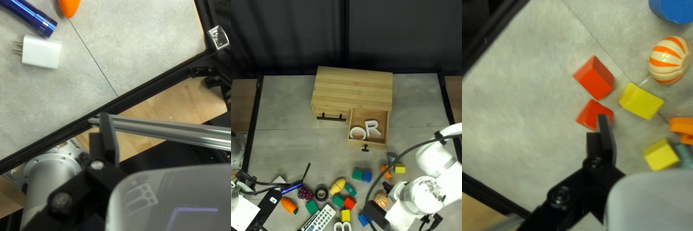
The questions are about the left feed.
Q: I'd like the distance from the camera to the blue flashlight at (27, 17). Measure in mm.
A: 295 mm
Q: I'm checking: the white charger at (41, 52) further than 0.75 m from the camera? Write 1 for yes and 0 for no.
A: 0
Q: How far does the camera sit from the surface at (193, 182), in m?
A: 0.079 m
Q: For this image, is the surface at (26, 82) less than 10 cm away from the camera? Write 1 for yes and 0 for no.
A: 0
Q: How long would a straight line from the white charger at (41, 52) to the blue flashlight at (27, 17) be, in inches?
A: 1.9 in
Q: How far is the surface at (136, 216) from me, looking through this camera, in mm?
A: 70 mm
